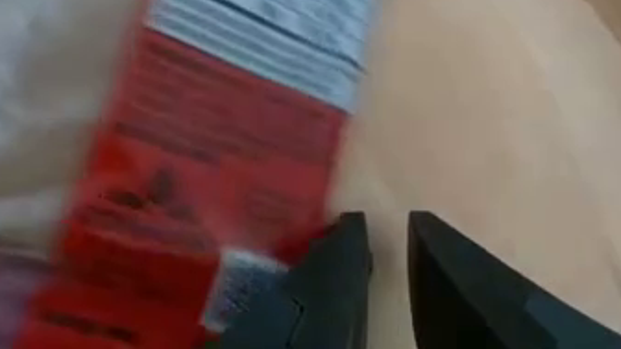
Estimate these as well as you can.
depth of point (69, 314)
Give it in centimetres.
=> 9.0 cm
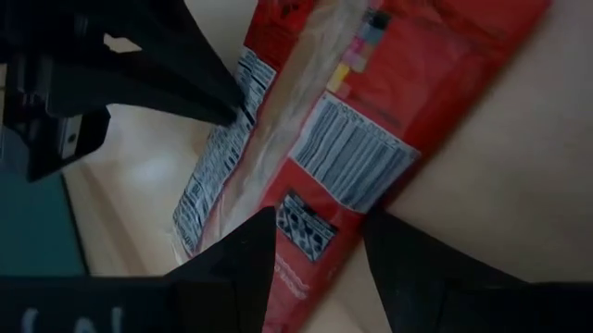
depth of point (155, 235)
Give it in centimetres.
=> 21.4 cm
